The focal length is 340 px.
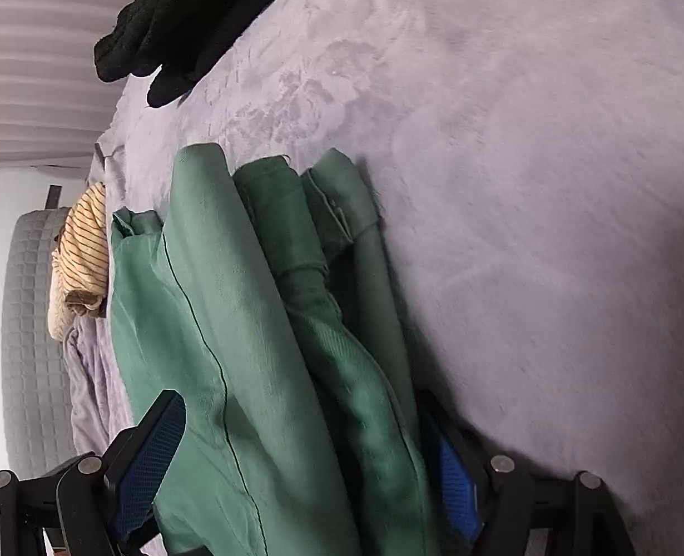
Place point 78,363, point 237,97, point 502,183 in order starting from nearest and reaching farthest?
1. point 502,183
2. point 237,97
3. point 78,363

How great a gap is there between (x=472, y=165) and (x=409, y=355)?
0.057 metres

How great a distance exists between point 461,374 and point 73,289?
965 millimetres

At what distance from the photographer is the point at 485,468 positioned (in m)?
0.067

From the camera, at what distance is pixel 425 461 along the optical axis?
88 millimetres

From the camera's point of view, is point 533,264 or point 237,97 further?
point 237,97

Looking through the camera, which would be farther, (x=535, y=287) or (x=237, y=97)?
(x=237, y=97)

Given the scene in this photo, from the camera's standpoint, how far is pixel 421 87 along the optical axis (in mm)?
92

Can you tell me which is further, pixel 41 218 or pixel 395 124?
pixel 41 218

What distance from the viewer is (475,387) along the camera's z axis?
8.2cm

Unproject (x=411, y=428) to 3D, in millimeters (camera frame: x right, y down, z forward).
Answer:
(20, 42, 89)

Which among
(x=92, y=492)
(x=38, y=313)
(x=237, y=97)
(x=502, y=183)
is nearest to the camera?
(x=92, y=492)

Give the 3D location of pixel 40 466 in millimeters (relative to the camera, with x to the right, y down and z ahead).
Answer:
(-1251, 782, 860)

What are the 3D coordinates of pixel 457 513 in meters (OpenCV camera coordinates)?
(0.030, 0.055, 0.066)

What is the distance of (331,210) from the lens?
109 mm

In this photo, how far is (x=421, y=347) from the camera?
0.314 feet

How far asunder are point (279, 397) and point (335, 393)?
0.015 meters

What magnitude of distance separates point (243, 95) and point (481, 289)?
0.173 m

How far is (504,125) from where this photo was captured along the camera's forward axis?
0.074m

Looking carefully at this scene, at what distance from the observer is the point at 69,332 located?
0.954 meters

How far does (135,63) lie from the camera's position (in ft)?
0.718

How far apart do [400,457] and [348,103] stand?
0.117 m
